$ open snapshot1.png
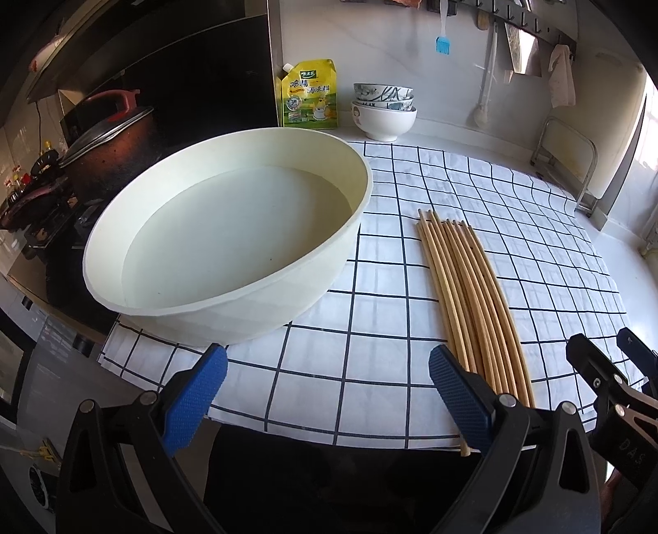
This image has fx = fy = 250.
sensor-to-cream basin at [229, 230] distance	0.24 meters.
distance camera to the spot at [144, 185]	0.24 meters.
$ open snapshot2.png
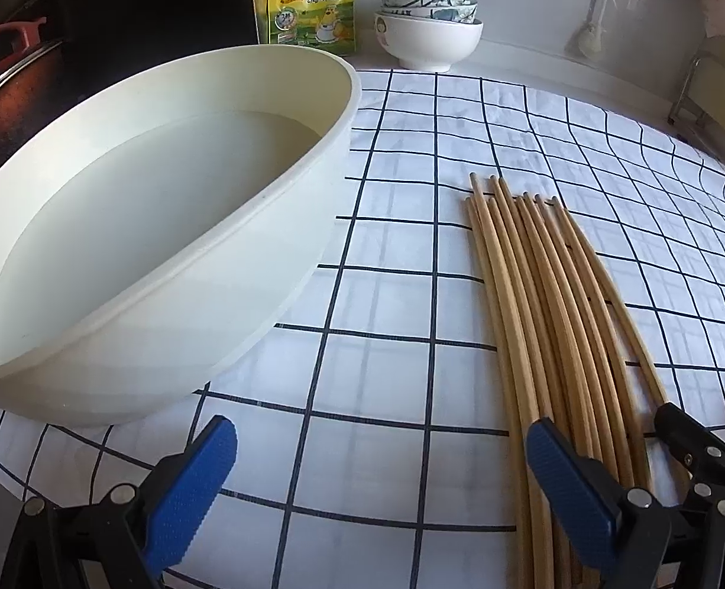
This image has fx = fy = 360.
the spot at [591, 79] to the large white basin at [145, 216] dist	0.60 meters.
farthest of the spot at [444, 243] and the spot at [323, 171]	The spot at [444, 243].
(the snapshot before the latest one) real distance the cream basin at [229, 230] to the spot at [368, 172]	0.14 meters.
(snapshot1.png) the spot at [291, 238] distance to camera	0.23 meters.
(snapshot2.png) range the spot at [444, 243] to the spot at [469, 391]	0.09 meters.
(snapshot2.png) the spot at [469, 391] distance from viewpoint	0.14 meters.
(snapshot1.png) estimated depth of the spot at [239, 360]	0.18 meters.
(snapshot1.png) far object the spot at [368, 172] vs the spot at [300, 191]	The spot at [300, 191].
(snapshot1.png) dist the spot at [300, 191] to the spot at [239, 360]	0.20 meters.
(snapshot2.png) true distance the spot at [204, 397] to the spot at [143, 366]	0.05 meters.
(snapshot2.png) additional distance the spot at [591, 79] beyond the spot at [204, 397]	0.27 meters.
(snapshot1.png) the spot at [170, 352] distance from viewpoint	0.18 meters.
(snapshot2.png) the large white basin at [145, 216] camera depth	0.18 meters.
